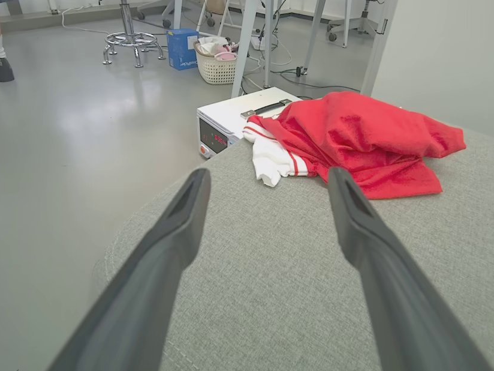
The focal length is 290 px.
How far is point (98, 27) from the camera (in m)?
2.51
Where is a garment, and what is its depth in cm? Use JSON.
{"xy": [346, 131], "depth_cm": 29.5}
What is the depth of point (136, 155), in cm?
104.1
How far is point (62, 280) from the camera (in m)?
0.67
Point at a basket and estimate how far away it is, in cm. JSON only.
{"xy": [216, 69], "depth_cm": 142.9}
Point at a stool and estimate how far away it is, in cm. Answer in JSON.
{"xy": [130, 39], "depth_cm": 165.9}
